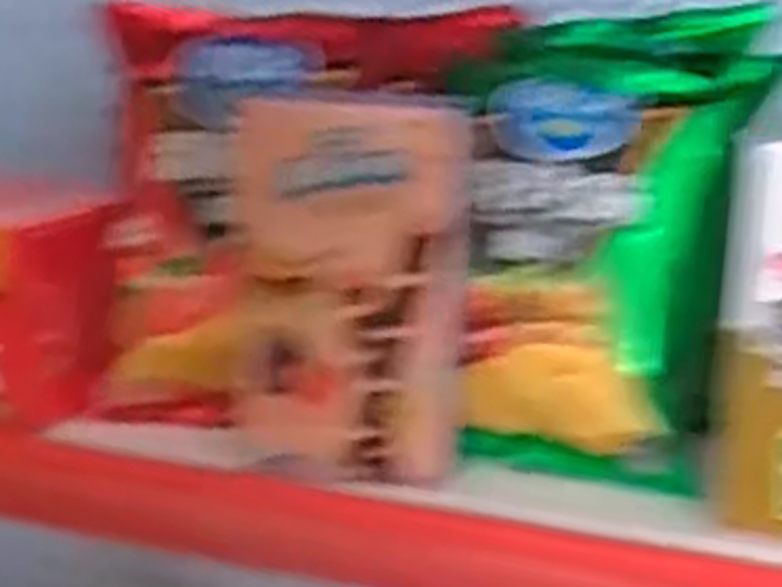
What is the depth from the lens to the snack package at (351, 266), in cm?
56.0
